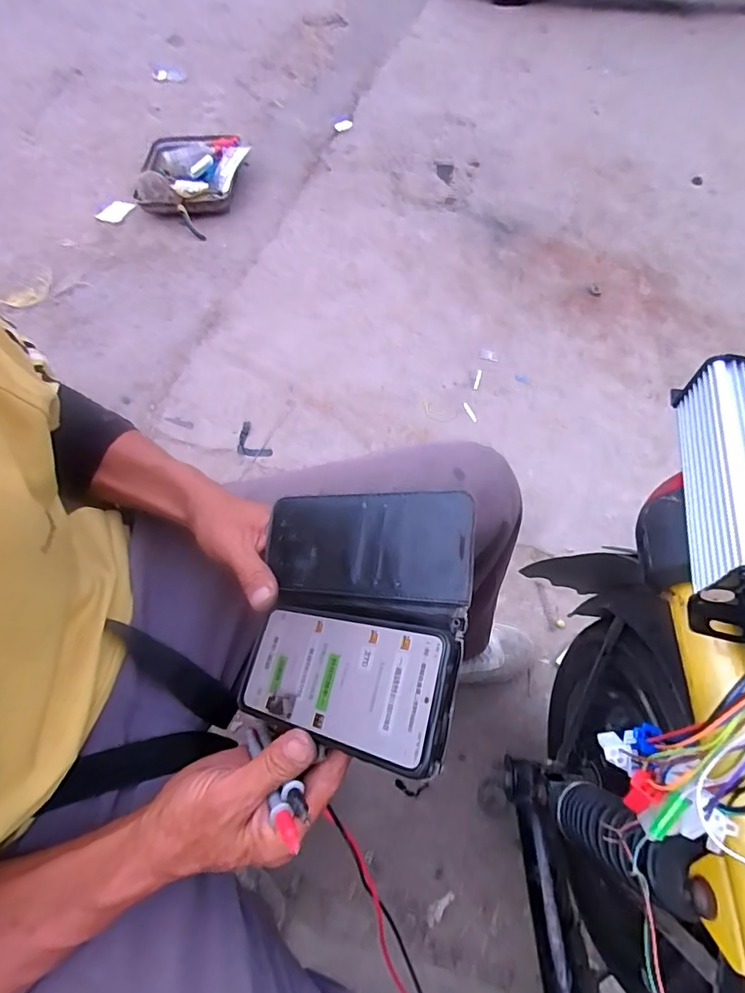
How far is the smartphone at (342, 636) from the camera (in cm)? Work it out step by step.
Edges: (400, 492), (400, 777)
Actual size parallel to the image plane ~ 19.3 cm
Size in pixels = 777 - 492 = 285 px
Focal length ~ 490 px
Distance from the camera = focal length * actual size / size in pixels = 490 * 19.3 / 285 = 33.2 cm
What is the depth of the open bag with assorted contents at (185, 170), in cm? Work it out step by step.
Edges: (135, 200), (250, 147)
Actual size parallel to the image plane ~ 36.1 cm
Size in pixels = sqrt((250 - 135)**2 + (200 - 147)**2) = 127 px
Distance from the camera = focal length * actual size / size in pixels = 490 * 36.1 / 127 = 139.3 cm
